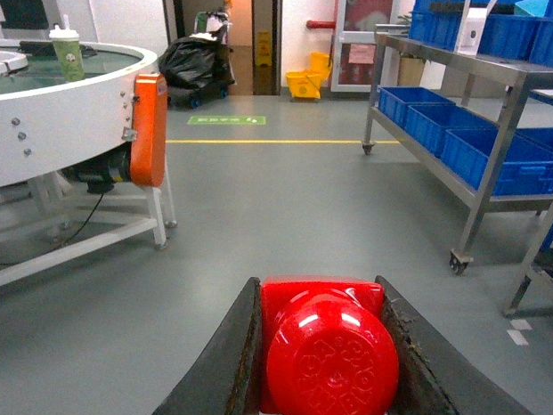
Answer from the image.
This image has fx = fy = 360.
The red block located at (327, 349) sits 0.2 feet from the camera.
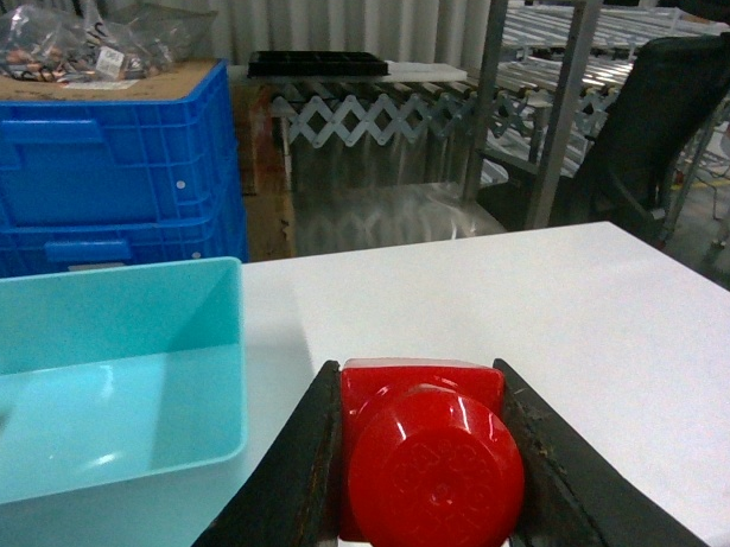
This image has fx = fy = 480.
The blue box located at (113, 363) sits 1.5 feet from the camera.
